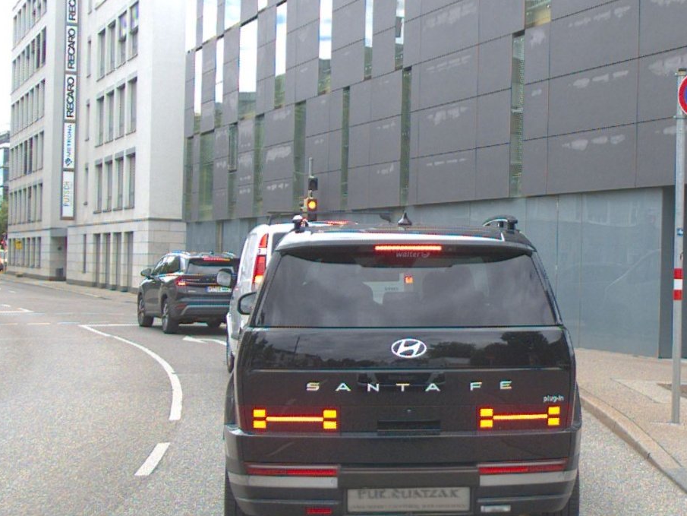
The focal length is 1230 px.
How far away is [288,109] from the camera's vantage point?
126 feet

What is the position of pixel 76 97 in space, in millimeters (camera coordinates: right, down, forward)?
(-15532, -8918, 73349)

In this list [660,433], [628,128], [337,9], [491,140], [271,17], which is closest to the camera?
[660,433]

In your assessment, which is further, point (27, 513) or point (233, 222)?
point (233, 222)

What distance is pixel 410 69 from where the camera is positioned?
98.7ft

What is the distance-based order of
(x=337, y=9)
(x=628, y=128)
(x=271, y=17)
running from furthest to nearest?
1. (x=271, y=17)
2. (x=337, y=9)
3. (x=628, y=128)

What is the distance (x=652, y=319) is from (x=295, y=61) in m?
19.5

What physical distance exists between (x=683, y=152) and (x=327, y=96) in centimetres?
1678

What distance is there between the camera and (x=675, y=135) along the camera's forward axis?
64.9ft

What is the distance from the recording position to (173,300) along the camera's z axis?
25.7 meters

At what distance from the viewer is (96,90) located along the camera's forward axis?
68843mm

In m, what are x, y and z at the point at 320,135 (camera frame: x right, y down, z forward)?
(-0.65, -3.36, 35.55)

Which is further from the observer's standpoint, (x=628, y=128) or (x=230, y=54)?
(x=230, y=54)

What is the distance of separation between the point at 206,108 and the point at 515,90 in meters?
24.1

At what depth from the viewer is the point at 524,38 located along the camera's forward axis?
2479 centimetres

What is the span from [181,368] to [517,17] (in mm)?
11090

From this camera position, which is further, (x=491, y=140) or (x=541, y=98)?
(x=491, y=140)

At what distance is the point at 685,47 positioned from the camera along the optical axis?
19653 mm

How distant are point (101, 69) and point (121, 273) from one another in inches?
467

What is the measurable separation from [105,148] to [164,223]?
11.9 meters

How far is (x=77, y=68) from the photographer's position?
241ft

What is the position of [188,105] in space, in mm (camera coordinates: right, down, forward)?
(-6968, -6588, 56425)

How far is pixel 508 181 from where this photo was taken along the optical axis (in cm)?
2505
